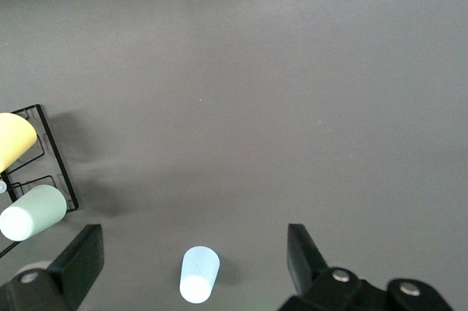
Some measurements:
Query: Longest side of the blue cup at column 198, row 274 — how long?
Result: ~0.103 meters.
Query: Let me know whether the blue cup at column 198, row 274 exceeds 0.028 meters in width. (yes/no)
Result: Yes.
Query: what depth is the yellow cup at column 0, row 143 at
Result: ~0.489 meters.
Query: Which one is more in the foreground, the green cup at column 32, row 211 or the holder at column 55, row 157?
Result: The green cup.
